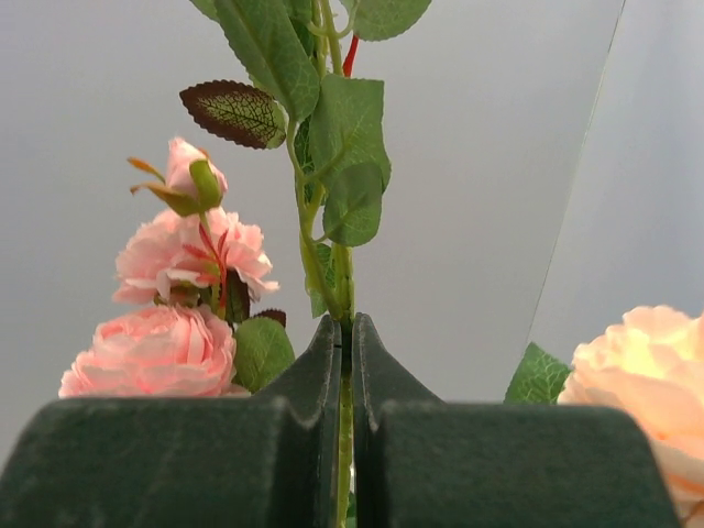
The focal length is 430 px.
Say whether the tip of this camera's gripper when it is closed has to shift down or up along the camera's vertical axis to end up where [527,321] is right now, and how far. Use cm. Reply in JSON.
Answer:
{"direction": "down", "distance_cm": 5.7}

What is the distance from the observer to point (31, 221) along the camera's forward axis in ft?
1.577

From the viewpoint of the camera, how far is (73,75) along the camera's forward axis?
45.3 cm

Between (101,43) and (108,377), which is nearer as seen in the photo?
(108,377)

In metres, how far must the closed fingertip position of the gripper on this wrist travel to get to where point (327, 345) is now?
0.039

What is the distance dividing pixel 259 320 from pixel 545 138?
508 millimetres

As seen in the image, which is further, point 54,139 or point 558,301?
point 558,301

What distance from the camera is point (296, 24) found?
11.2 cm

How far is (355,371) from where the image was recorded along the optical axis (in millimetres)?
94

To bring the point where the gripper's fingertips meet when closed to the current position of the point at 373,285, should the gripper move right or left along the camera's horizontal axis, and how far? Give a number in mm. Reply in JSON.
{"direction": "right", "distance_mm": 29}

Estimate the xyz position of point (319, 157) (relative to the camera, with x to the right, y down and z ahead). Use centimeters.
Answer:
(-0.9, -3.0, 11.5)

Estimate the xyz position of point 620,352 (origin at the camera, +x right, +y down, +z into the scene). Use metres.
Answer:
(0.065, 0.020, 0.104)

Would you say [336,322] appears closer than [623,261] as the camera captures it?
Yes

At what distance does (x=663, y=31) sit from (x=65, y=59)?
0.644 meters

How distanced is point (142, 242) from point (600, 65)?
585 millimetres

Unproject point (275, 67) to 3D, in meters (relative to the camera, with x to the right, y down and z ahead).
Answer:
(-0.019, -0.051, 0.109)

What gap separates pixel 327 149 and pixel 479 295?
525mm

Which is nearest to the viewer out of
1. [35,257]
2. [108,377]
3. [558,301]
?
[108,377]

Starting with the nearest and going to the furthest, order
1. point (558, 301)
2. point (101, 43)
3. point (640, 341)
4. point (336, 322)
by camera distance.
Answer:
point (640, 341), point (336, 322), point (101, 43), point (558, 301)

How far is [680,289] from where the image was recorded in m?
0.411

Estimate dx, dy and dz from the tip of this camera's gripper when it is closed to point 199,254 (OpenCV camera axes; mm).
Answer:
(-66, -25, 41)

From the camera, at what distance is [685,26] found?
448mm

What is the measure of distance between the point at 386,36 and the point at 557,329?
539 mm

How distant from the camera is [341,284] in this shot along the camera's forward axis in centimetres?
13.5

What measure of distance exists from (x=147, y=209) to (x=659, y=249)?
1.832 ft

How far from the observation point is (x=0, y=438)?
1.746 ft

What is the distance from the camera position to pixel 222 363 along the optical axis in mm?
172
